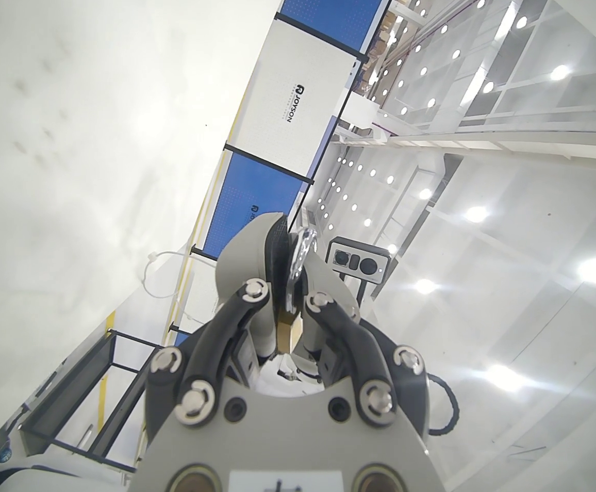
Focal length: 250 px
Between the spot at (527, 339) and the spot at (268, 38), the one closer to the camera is the spot at (268, 38).
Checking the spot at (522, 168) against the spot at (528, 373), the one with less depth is the spot at (528, 373).
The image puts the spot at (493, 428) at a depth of 5.36 meters.
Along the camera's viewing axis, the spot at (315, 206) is 12.57 meters out.
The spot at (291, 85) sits 2.58 meters from the camera.
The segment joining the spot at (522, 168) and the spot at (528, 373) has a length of 5.00 meters.
